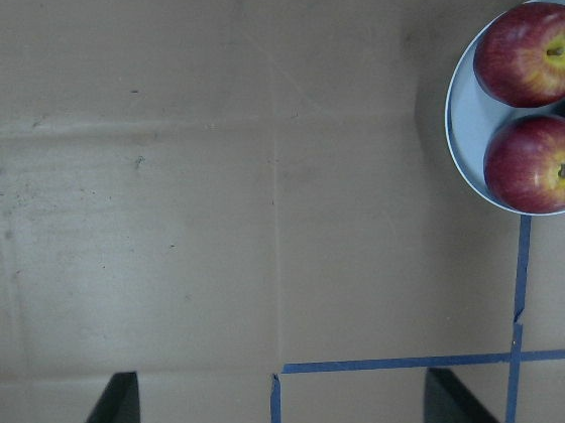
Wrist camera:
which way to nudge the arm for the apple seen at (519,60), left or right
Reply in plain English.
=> Right, I think.
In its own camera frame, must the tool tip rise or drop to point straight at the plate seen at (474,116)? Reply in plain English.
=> Should be up.
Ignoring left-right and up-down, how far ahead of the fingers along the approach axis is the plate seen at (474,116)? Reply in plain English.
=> Estimated 0.259m.
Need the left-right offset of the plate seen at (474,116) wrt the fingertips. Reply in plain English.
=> 0.185m to the right, roughly.
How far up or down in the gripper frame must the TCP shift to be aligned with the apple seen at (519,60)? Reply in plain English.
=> Target offset 0.149m up.
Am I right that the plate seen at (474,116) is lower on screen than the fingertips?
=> No.
